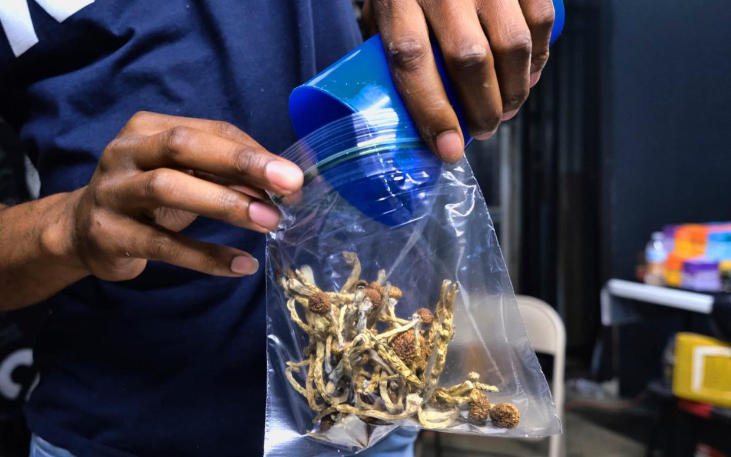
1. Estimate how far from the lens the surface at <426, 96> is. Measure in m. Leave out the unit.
0.341
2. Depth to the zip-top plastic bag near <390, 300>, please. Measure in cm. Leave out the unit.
39.8
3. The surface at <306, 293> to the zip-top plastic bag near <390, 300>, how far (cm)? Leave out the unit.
5.0
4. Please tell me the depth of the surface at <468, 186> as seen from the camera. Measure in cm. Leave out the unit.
39.3
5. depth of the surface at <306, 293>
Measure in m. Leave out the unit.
0.394
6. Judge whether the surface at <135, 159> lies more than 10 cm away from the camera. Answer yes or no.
yes
